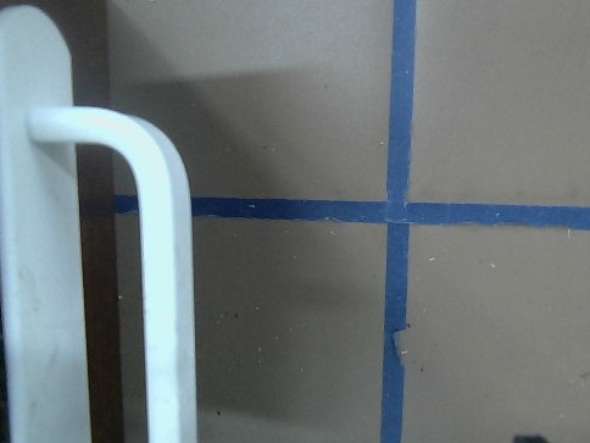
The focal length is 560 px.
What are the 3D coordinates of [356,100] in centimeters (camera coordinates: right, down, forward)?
(2.8, -5.5, 25.7)

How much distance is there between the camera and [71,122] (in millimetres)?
136

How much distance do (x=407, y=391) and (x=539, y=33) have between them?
16.7 cm

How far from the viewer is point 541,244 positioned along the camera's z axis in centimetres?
24.2

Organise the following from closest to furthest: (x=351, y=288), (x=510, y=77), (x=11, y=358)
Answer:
(x=11, y=358) → (x=510, y=77) → (x=351, y=288)

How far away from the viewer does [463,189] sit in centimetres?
24.9

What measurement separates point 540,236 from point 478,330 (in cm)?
4.9

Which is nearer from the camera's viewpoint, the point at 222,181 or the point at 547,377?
the point at 547,377

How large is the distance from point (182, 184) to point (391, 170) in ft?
0.457

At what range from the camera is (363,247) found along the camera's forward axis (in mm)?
261

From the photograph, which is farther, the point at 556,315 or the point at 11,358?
the point at 556,315

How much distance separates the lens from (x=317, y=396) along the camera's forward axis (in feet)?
0.890

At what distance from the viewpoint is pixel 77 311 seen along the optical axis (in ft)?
0.488

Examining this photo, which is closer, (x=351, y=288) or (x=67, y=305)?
(x=67, y=305)

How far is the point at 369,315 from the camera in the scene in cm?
26.3

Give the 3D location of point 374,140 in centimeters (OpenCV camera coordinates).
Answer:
(3.6, -3.6, 25.7)

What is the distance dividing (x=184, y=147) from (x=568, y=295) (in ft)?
0.621

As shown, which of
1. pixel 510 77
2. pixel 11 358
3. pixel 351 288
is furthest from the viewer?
pixel 351 288

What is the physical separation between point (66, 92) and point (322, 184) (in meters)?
0.138

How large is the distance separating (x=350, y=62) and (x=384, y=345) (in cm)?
13.1

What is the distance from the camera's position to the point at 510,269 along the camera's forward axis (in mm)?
246

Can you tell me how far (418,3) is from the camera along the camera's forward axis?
248 millimetres

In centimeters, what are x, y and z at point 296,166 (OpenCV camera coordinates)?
(0.1, -2.6, 26.6)
